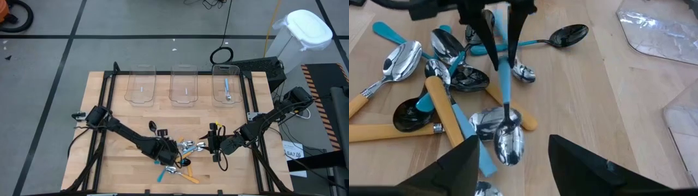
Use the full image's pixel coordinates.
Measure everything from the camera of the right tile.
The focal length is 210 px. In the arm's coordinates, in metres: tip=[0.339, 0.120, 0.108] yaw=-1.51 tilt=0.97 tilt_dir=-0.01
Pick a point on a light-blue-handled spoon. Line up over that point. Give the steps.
Light-blue-handled spoon: at (504, 86)
Spot straight below the gripper: (491, 191)
Error right in the picture ≈ 0.011 m
Error up in the picture ≈ 0.108 m
Picture right, in the arm's axes = (cos(yaw), sin(yaw)) = (cos(-1.51), sin(-1.51)) = (0.061, -0.998)
Picture up, in the arm's axes = (-sin(yaw), cos(yaw)) = (0.998, 0.061)
Move = error right × picture right + error up × picture up = 0.011 × (0.061, -0.998) + 0.108 × (0.998, 0.061) = (0.108, -0.004) m
Goal = tip + move = (0.339, 0.120) + (0.108, -0.004) = (0.447, 0.116) m
Length of the move = √(0.108² + (-0.004)²) = 0.108 m
Lined up before moving (within 0.02 m)? 0.108 ≥ 0.02, so no
